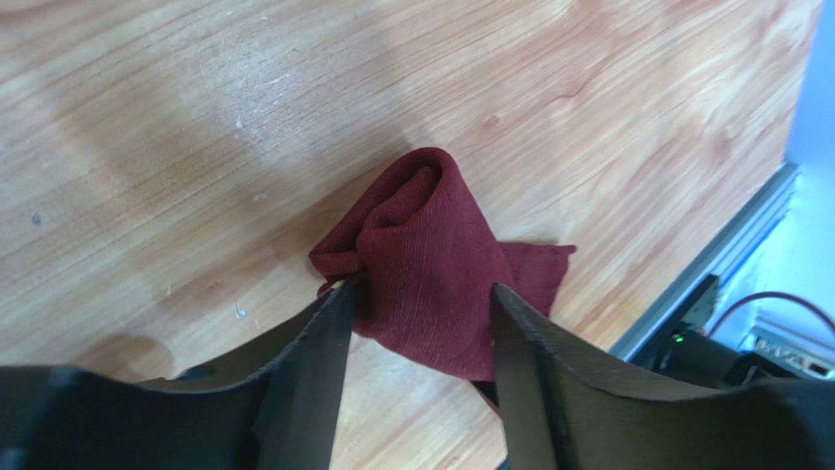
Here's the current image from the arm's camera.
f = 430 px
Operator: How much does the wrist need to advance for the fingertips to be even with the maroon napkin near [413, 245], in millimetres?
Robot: 12 mm.
